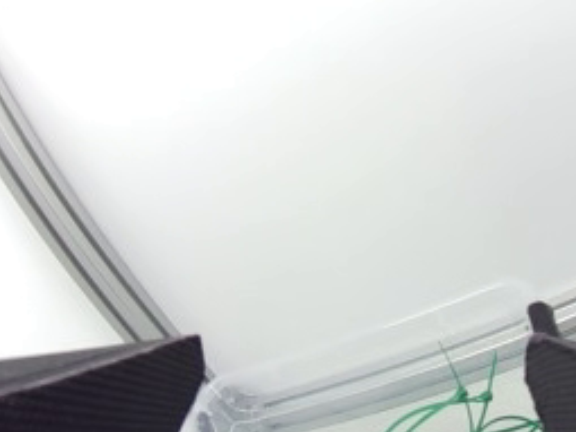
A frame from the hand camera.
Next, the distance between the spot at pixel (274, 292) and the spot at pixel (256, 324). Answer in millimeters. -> They're about 51 millimeters apart.
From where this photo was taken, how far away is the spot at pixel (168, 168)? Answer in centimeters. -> Close to 48 centimeters.
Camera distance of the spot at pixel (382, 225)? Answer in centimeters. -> 47 centimeters from the camera.
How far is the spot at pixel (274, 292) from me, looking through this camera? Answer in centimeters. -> 53 centimeters.
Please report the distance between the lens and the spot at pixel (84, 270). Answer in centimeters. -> Somewhere near 51 centimeters.
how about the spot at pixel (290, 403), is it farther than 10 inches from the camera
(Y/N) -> Y.
